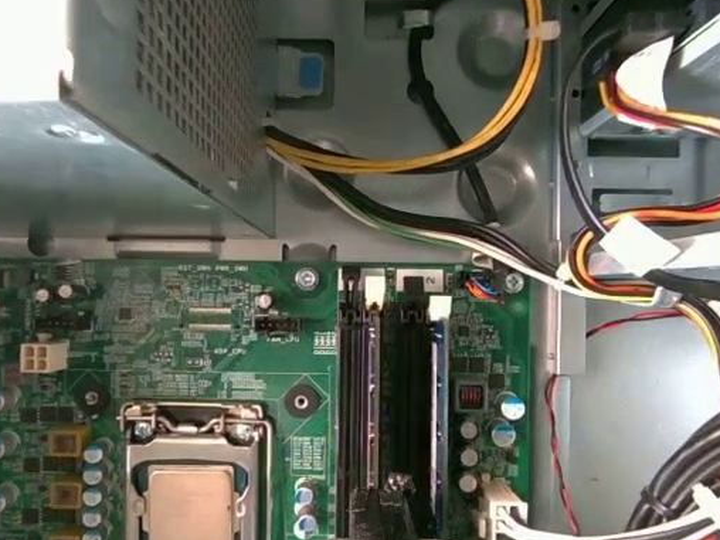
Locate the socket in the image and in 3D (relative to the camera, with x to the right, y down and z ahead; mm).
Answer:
(165, 451), at (-67, 63, 190)

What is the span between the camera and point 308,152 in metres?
0.183

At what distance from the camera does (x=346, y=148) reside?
21.1 cm

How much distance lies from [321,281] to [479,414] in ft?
0.234

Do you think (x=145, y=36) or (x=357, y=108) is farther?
(x=357, y=108)

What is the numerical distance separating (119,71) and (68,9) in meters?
0.013

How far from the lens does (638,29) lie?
0.141m

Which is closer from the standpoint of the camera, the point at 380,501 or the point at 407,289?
the point at 380,501

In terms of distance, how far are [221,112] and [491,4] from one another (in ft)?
0.437

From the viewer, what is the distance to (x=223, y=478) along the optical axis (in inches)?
7.44

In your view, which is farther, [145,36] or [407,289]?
[407,289]

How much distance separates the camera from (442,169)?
177 mm

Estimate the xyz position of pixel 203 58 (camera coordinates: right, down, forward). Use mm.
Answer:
(-31, -42, 112)

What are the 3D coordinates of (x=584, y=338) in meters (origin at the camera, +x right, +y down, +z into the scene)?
(0.081, 0.025, 0.203)

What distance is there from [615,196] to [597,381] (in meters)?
0.069

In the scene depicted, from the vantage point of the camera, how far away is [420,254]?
20.4 centimetres

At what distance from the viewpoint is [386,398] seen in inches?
7.19

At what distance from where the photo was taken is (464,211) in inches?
8.24
